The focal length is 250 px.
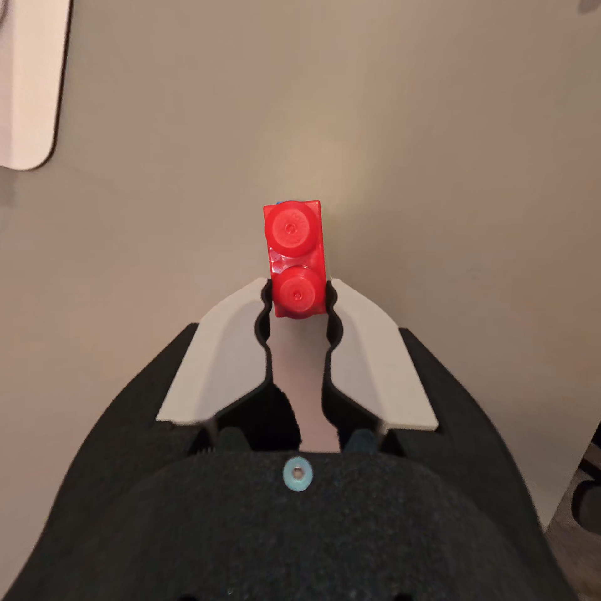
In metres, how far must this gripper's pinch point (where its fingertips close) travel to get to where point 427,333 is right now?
0.146

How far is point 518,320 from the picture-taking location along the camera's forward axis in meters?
0.222

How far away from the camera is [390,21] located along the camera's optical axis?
18.7cm

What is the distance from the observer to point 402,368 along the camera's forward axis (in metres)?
0.077

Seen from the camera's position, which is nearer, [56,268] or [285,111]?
[285,111]

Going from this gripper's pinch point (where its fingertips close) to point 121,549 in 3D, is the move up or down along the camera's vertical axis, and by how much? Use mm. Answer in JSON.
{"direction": "down", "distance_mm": 49}

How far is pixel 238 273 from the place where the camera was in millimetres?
220

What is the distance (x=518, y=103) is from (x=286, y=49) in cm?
18.3

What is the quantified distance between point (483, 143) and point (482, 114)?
22 mm

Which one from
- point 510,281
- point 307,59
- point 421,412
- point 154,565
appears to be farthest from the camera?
point 510,281

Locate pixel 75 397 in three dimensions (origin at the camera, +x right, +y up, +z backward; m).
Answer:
(-0.214, -0.093, -0.240)

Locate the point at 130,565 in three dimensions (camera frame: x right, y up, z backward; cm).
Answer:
(-2.6, -4.0, -3.8)

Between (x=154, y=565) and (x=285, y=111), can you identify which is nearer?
(x=154, y=565)

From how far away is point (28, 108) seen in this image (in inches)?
7.74

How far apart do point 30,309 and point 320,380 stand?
0.269 meters

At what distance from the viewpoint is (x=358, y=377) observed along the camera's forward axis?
7.4 centimetres

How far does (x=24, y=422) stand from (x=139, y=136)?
0.289m

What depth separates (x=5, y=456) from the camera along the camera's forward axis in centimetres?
25.1

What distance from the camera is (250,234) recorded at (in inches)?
8.43

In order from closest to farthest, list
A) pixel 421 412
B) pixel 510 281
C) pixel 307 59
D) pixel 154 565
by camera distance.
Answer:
pixel 154 565, pixel 421 412, pixel 307 59, pixel 510 281

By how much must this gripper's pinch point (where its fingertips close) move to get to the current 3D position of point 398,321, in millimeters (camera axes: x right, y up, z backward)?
(88, -28, -81)

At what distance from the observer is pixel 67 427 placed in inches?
9.65

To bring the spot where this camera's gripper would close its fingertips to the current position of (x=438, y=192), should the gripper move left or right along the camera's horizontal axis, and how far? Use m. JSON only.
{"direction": "right", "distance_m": 0.114}

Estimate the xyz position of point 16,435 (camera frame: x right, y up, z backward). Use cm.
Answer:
(-27.9, -13.2, -24.7)

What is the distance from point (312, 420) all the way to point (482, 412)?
0.651 feet

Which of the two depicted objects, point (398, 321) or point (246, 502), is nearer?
point (246, 502)

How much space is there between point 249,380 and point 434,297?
0.657ft
